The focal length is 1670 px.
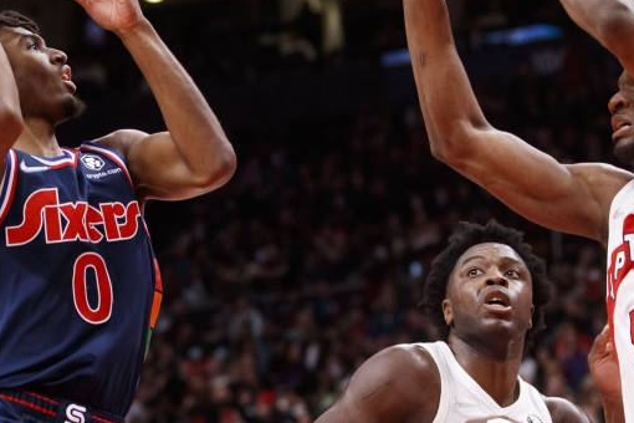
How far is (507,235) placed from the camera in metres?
5.95

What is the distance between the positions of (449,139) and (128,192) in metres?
1.09

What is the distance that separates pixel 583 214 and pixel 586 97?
1669cm

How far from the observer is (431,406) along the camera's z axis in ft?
17.3

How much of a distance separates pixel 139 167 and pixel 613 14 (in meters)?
1.87

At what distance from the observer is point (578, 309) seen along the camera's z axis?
1587cm

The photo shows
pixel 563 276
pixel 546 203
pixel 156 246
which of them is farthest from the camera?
pixel 156 246

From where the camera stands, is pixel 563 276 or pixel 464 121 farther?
pixel 563 276

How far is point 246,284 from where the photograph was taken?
70.7 feet

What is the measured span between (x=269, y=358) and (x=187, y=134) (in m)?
13.8

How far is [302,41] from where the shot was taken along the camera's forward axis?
26.2 metres

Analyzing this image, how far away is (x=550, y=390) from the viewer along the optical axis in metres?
13.9

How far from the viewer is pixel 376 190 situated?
2235 centimetres

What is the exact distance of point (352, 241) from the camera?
21.6 m

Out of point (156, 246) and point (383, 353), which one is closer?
point (383, 353)

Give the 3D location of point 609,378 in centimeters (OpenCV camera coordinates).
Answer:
(84, 48, 476)

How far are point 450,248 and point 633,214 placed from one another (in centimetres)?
146

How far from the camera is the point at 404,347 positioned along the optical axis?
5.27 meters

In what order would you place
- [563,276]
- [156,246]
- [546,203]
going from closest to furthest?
1. [546,203]
2. [563,276]
3. [156,246]

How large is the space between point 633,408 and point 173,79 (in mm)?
1938

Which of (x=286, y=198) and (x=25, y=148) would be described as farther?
(x=286, y=198)

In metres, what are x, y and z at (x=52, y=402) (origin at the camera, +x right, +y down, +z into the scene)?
(-0.79, 0.57, 4.97)

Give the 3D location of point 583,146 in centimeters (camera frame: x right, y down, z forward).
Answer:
(321, -79, 1998)
